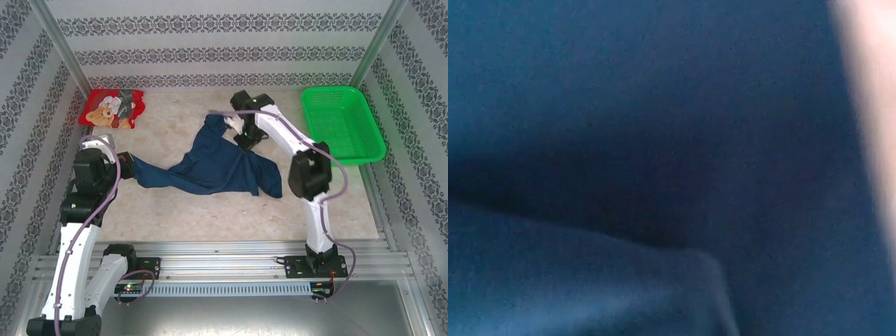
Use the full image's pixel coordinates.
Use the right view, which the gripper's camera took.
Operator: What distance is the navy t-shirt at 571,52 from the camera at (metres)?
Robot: 0.17 m
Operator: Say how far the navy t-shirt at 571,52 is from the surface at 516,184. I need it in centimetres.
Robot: 5 cm
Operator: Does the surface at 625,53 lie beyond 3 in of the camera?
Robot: yes
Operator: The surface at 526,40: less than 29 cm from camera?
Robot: yes
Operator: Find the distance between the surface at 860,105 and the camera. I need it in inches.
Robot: 7 in
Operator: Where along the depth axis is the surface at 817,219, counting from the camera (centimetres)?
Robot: 19 cm
